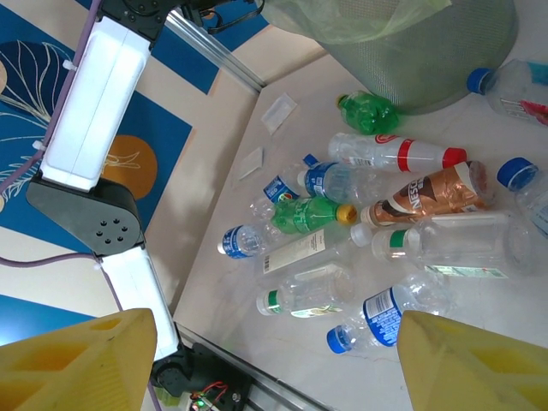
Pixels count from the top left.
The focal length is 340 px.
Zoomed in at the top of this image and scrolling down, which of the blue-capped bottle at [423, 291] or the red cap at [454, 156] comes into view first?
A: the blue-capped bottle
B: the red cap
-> B: the red cap
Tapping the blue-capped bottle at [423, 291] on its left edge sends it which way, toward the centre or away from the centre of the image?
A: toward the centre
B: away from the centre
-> B: away from the centre
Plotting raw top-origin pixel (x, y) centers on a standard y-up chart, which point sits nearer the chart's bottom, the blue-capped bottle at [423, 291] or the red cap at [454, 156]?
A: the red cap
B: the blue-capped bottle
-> A: the red cap
